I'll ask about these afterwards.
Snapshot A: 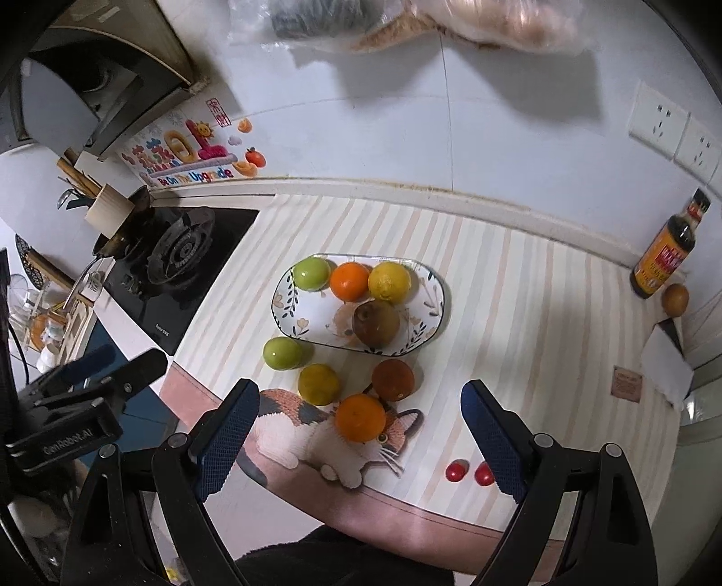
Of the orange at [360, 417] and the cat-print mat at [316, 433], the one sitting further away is the cat-print mat.
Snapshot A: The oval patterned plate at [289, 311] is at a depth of 46.1 centimetres.
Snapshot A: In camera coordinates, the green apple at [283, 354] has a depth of 39.2 centimetres.
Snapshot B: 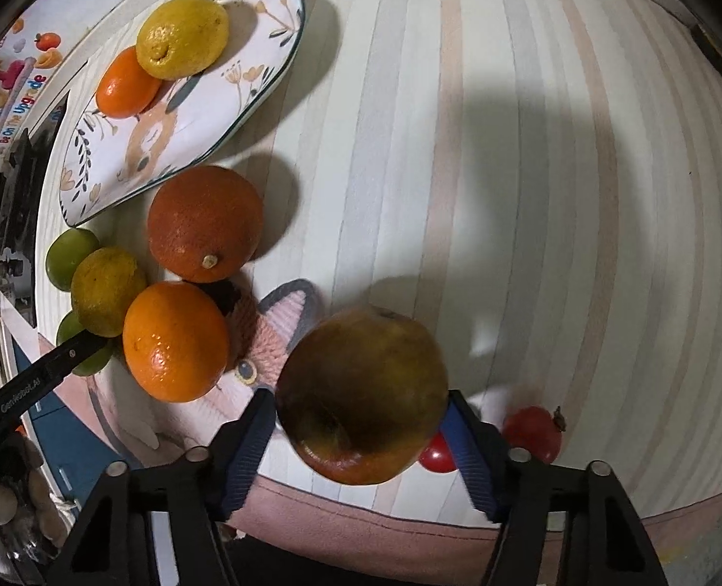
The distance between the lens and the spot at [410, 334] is 9.9 centimetres.
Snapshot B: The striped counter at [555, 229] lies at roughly 11.4 centimetres from the camera.
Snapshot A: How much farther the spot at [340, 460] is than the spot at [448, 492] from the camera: 5.4 centimetres.
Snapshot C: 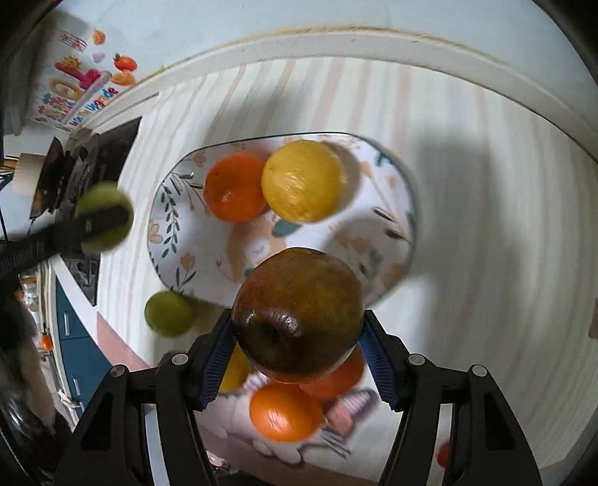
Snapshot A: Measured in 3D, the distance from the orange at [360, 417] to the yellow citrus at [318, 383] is 7.2 centimetres.
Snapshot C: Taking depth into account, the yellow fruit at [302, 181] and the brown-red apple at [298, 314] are 9.0 centimetres apart.
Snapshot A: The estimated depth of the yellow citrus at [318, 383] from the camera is 35.5 centimetres.
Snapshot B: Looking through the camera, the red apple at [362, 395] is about 8.4 centimetres away.
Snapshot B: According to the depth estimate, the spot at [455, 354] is 12.9 centimetres from the camera.
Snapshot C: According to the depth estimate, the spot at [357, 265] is 17.9 centimetres from the camera.
